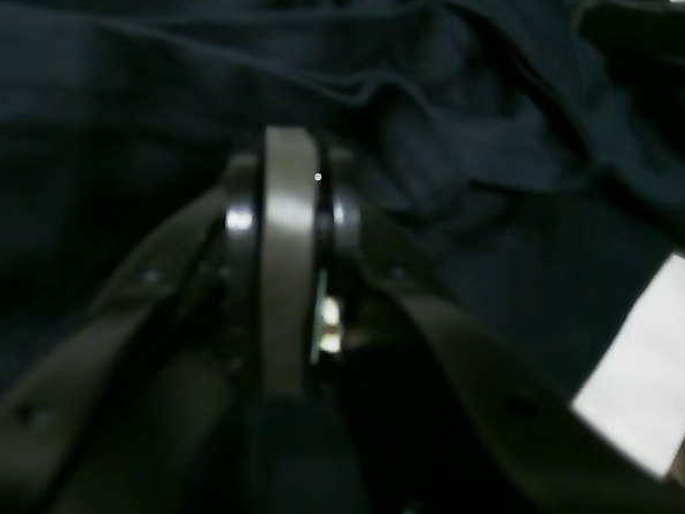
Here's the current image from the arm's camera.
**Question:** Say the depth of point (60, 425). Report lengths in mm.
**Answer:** 61

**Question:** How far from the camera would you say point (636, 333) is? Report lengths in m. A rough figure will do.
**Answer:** 0.29

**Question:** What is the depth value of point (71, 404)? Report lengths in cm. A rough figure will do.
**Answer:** 6

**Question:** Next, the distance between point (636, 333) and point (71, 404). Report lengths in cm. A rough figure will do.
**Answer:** 27

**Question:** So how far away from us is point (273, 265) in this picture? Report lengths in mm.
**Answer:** 99

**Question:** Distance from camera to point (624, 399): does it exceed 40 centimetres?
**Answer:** No

